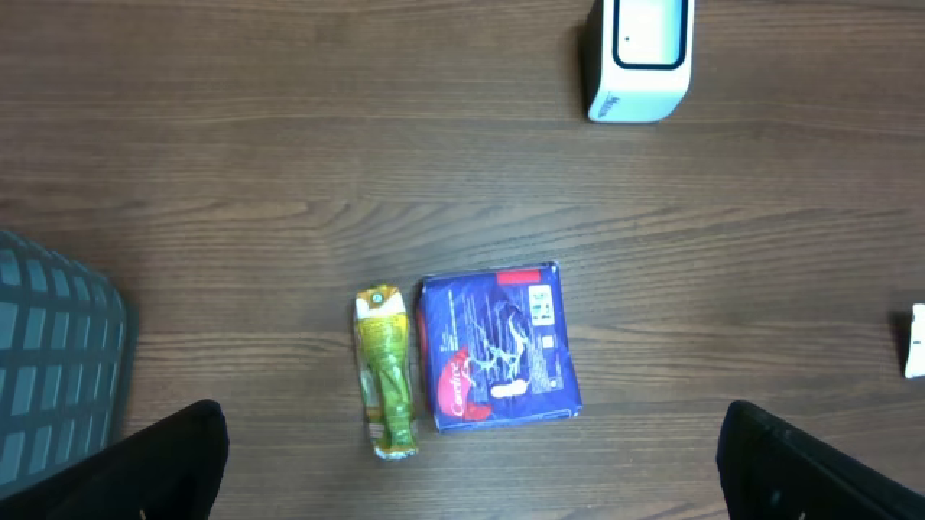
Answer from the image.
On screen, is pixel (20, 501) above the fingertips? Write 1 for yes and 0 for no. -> 0
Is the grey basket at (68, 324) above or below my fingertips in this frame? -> above
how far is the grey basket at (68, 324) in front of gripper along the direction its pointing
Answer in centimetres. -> 18.9
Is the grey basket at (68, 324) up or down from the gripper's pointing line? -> down
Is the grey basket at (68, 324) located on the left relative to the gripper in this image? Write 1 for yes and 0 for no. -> 1
